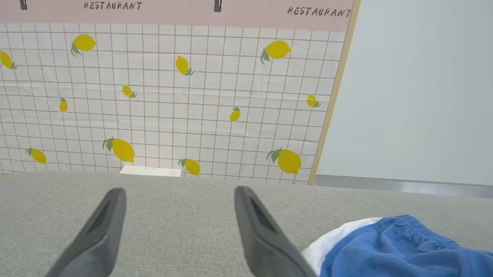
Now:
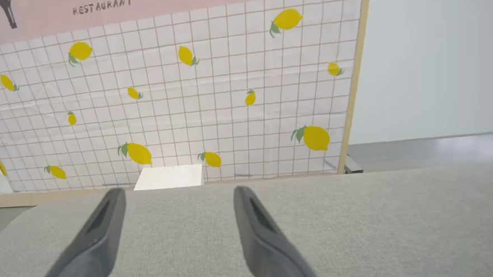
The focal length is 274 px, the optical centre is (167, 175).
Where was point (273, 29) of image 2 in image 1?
[264, 56]
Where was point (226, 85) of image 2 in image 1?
[215, 99]
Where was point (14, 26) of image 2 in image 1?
[25, 7]
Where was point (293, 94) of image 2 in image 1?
[274, 117]
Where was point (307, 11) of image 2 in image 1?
[296, 45]
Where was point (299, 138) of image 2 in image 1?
[273, 159]
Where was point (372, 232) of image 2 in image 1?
[321, 225]
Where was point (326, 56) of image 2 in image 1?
[306, 88]
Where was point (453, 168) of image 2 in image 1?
[398, 191]
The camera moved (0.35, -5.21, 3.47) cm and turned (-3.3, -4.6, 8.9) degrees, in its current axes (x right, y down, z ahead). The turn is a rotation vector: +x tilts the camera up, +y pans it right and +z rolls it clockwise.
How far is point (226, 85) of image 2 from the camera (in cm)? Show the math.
In image 1: (215, 99)
Lens distortion: small
With the camera's turn undone = (215, 99) rotated by (3.3, 4.6, -8.9) degrees = (225, 72)
Parallax in y = 72 - 85 = -13 px
Pixels from centre = 72 - 175 = -103 px
Depth = (focal length * move down - pixels from centre * move ahead) / parallax = (274 * (-5.21) - (-103) * 3.47) / (-13) = (-1427.54 - (-357.41)) / (-13) = -1070.13 / (-13) = 82.3 cm
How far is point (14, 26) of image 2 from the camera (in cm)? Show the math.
In image 1: (25, 7)
Lens distortion: small
With the camera's turn undone = (25, 7) rotated by (3.3, 4.6, -8.9) degrees = (23, 15)
Parallax in y = 15 - 26 = -11 px
Pixels from centre = 15 - 175 = -160 px
Depth = (focal length * move down - pixels from centre * move ahead) / parallax = (274 * (-5.21) - (-160) * 3.47) / (-11) = (-1427.54 - (-555.2)) / (-11) = -872.34 / (-11) = 79.3 cm
